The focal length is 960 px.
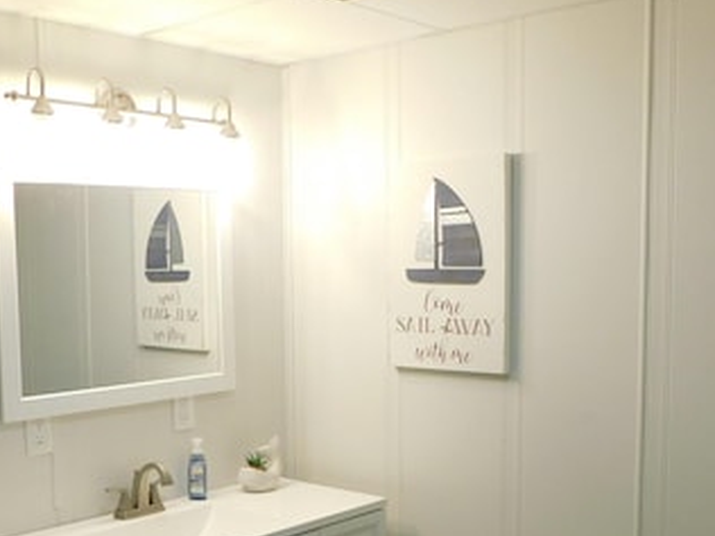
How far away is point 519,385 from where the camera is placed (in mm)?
2929

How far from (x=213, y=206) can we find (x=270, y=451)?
858 mm

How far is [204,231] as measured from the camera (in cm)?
321

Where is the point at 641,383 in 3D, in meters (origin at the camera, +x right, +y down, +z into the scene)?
(0.77, 0.32, 2.70)

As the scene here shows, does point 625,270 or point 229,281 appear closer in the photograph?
point 625,270

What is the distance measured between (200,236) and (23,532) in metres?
1.12

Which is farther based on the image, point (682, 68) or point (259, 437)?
point (259, 437)

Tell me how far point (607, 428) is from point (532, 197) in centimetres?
71

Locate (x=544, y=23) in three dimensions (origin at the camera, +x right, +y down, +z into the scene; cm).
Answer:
(53, -69, 289)

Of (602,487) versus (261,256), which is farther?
(261,256)

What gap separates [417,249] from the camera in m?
3.13

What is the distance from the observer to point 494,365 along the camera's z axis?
2.95 metres

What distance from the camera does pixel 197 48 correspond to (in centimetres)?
320

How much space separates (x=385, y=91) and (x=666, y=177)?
38.8 inches

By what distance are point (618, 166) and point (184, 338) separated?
143cm

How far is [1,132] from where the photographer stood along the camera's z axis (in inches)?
104

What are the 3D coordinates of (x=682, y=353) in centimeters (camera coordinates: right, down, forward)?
(86, 23, 263)

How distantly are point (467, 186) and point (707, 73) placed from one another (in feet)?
2.38

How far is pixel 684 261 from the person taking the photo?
2644 mm

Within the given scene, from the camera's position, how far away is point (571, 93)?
2.85 metres

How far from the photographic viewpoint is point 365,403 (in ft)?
10.8
